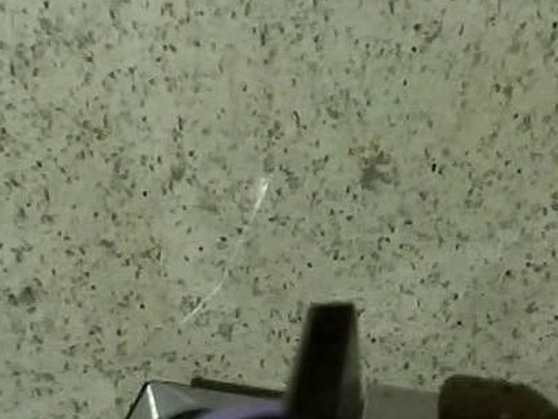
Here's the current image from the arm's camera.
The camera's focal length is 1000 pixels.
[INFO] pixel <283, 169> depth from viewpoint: 45.2 cm.
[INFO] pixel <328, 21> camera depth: 42.6 cm.
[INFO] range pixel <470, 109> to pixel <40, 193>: 19.6 cm.
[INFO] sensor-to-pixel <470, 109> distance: 42.9 cm.
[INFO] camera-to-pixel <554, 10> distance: 41.0 cm.
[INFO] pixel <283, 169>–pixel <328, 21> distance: 6.9 cm.
